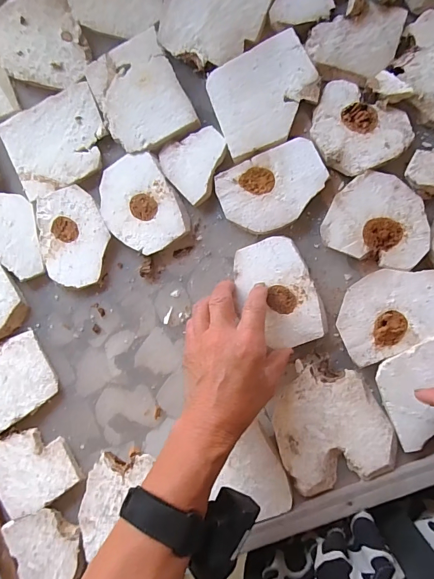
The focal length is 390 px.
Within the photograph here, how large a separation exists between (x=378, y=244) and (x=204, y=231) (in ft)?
0.569

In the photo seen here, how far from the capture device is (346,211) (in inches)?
14.38

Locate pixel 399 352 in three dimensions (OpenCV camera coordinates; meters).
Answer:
(0.168, 0.058, 0.357)

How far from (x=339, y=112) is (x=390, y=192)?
91 millimetres

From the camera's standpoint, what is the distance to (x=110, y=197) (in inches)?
16.69

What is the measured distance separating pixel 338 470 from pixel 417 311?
170mm

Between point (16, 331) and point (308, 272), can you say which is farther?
point (16, 331)

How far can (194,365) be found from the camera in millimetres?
343

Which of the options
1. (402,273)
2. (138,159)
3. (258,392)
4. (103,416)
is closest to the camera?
(258,392)

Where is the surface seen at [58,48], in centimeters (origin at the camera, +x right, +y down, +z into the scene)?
(-17.5, -26.6, 42.8)

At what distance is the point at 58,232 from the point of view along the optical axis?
428 mm

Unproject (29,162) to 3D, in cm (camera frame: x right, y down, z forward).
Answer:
(-21.2, -14.4, 43.8)

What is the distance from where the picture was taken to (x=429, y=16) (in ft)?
1.201

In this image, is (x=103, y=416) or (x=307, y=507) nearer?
(x=307, y=507)

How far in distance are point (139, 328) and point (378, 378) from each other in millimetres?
264

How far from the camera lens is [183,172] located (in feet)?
1.329

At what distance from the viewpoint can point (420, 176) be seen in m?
0.359

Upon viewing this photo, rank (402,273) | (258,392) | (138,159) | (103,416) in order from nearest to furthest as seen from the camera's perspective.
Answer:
1. (258,392)
2. (402,273)
3. (138,159)
4. (103,416)

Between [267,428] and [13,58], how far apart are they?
0.489 m

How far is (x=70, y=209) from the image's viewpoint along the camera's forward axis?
0.428 m

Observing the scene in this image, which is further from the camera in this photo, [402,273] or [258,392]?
[402,273]

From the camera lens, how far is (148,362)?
1.517 ft

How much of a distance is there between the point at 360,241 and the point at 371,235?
1.1 cm
